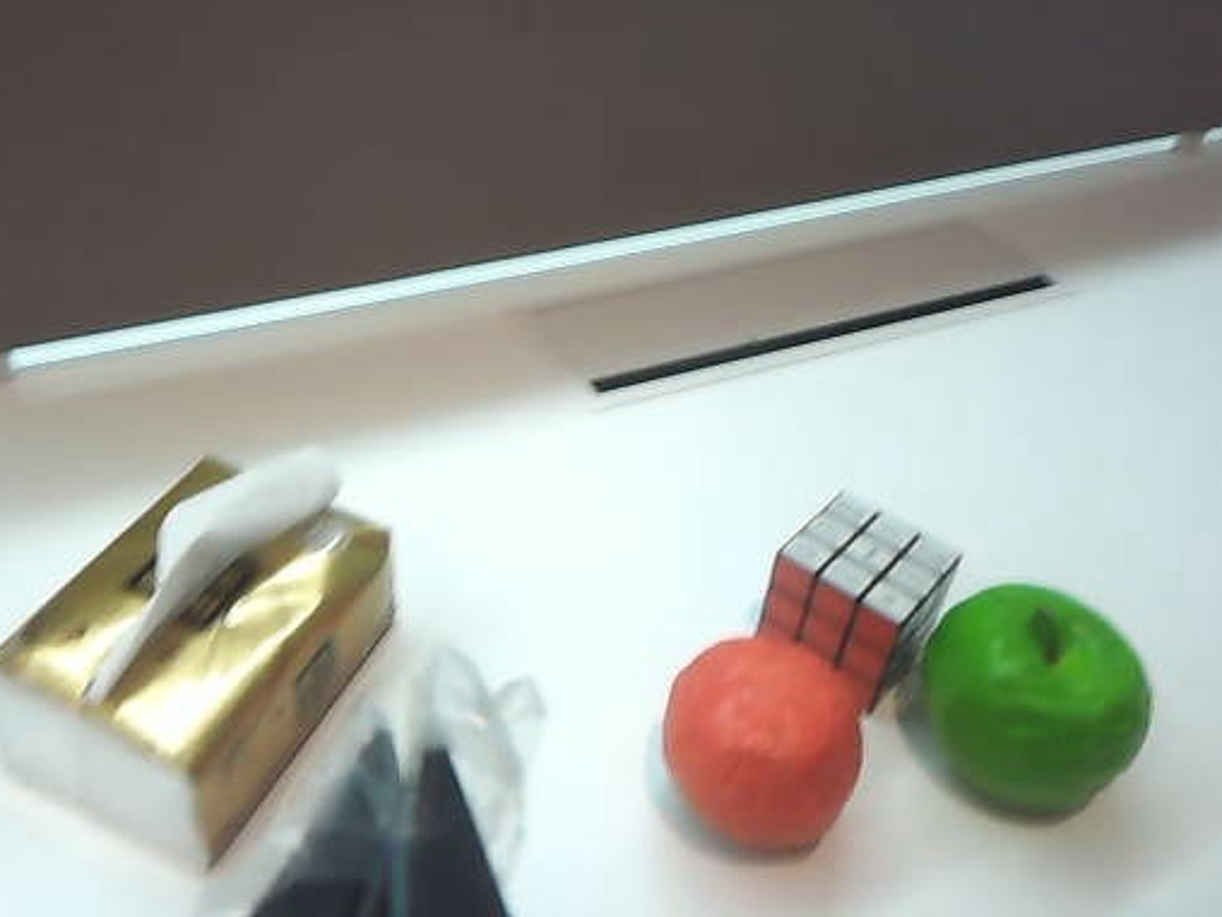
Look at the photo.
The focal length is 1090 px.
Query: If something is placed just left of the apple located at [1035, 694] in the picture, is it on the side of the apple that faces the orange-red wrinkled fruit located at [763, 730]?
A. yes B. no
Result: A
Query: Seen from in front of a backlit sign showing this photo, does the orange-red wrinkled fruit located at [763, 730] appear to the left or right of the apple?
A. left B. right
Result: A
